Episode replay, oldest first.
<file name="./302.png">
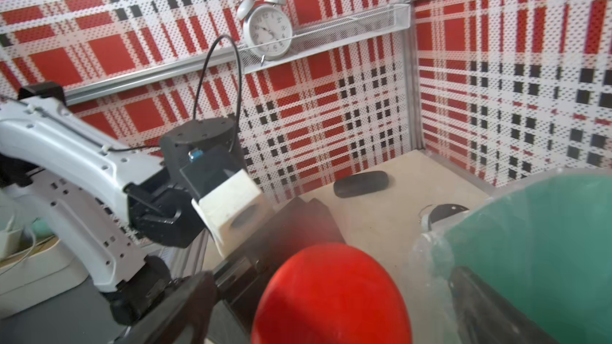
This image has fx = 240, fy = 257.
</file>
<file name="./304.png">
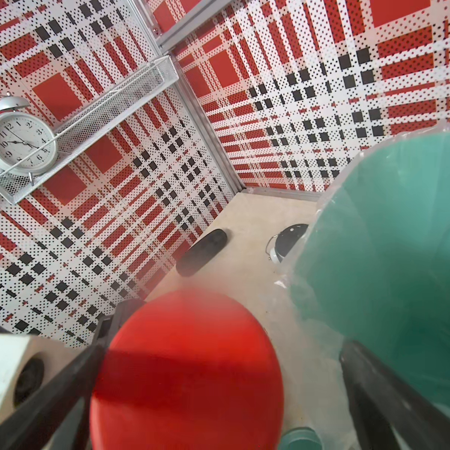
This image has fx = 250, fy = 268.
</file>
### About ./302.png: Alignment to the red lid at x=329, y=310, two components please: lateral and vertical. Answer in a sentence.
For the TCP to aim directly at the red lid at x=329, y=310, the required in-plane correction is 0mm left and 1mm down.

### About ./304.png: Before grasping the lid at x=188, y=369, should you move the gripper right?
No.

